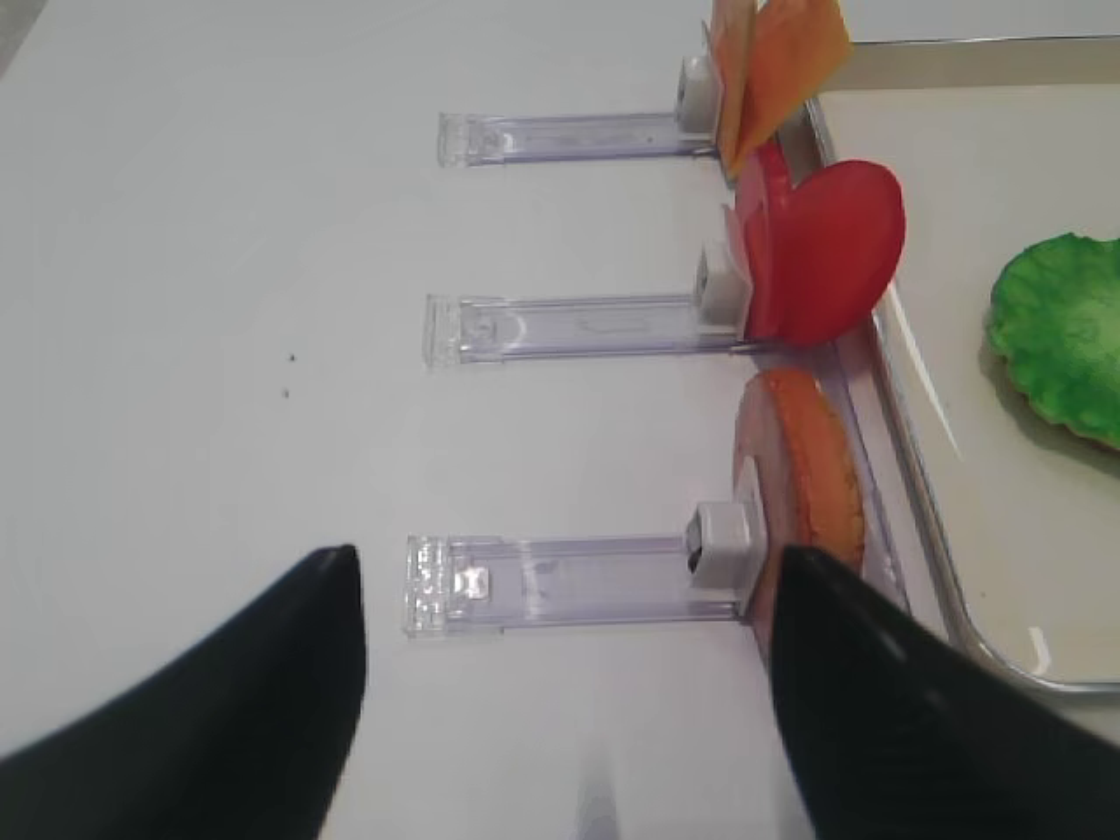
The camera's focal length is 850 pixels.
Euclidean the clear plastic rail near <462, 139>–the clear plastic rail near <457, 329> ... 5.5 in.
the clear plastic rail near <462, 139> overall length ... 6.1 in.
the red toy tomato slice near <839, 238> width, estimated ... 1.9 in.
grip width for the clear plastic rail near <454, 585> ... 1.3 in.
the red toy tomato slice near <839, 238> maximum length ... 3.0 in.
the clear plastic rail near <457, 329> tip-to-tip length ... 5.7 in.
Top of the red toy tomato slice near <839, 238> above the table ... 2.8 in.
